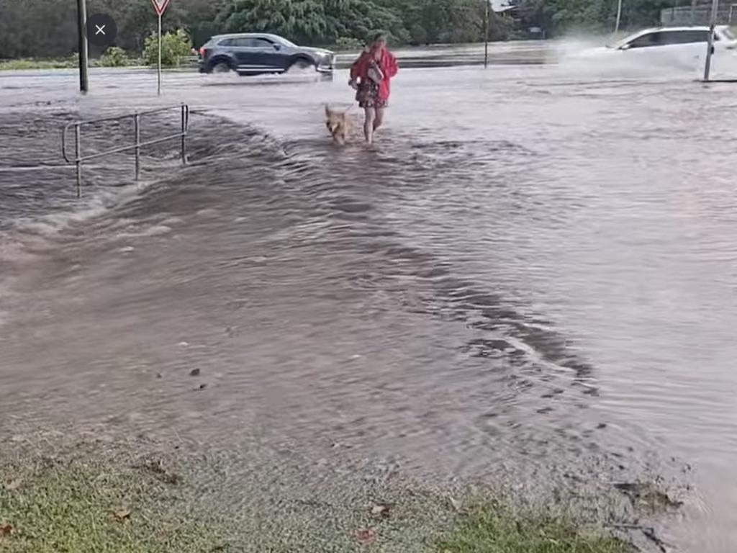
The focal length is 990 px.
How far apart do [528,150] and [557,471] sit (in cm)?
1109

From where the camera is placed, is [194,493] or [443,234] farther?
[443,234]

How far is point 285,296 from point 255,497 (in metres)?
3.41

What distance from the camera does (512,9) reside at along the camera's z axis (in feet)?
205

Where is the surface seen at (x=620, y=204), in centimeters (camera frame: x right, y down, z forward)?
(277, -79, 1089)

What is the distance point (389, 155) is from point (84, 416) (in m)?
9.90

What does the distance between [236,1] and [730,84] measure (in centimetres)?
2820

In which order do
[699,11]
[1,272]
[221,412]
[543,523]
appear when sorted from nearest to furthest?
[543,523]
[221,412]
[1,272]
[699,11]

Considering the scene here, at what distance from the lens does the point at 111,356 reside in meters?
6.36

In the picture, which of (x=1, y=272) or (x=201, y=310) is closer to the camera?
(x=201, y=310)

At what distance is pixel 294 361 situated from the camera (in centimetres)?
616

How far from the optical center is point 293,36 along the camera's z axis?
4794cm

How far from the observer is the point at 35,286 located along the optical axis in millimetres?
8398

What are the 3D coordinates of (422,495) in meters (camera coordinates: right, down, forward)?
(0.24, 0.96, 4.32)

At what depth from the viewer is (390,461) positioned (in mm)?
4715

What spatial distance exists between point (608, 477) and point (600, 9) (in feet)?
169

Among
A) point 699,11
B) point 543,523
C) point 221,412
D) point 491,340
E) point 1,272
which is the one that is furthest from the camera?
point 699,11

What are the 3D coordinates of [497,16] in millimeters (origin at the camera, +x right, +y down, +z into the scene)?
(7832, -15730, 60031)

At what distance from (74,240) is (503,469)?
687cm

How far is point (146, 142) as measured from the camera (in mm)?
15047

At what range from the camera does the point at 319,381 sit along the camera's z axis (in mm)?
5809

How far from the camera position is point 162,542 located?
3.90m

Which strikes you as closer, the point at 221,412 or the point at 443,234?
the point at 221,412
